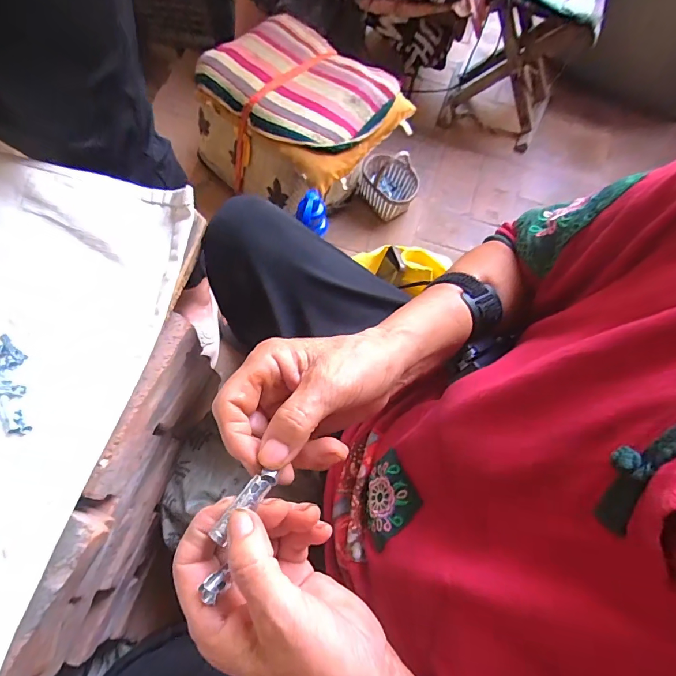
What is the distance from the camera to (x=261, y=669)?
0.517 feet

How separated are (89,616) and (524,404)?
2.140ft

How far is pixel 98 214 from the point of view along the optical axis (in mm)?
479

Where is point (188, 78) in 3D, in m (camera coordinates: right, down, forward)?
(-0.570, -0.950, 1.540)

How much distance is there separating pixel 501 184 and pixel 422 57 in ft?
1.407

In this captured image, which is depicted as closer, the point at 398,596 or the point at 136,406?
the point at 398,596

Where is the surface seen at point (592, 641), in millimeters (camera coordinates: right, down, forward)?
(110, 135, 175)

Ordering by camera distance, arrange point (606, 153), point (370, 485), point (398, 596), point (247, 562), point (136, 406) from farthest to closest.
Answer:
point (606, 153)
point (136, 406)
point (370, 485)
point (398, 596)
point (247, 562)

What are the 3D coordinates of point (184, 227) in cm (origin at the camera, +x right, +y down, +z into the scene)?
(-18.3, -12.6, 46.4)

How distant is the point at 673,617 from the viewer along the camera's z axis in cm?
15.8

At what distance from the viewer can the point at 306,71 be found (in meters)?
0.992

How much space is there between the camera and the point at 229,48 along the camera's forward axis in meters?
1.007

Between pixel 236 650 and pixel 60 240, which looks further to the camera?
pixel 60 240

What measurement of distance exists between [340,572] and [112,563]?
402 millimetres

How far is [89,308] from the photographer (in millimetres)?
424

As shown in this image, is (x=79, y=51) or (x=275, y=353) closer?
(x=275, y=353)

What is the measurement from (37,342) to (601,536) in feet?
1.655

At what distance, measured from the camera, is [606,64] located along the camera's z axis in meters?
1.299

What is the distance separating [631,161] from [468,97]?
588mm

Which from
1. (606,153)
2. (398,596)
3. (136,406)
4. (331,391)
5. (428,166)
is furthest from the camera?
(606,153)

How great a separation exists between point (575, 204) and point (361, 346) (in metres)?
0.220

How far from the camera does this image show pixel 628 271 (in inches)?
10.07

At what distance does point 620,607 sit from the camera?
0.561ft
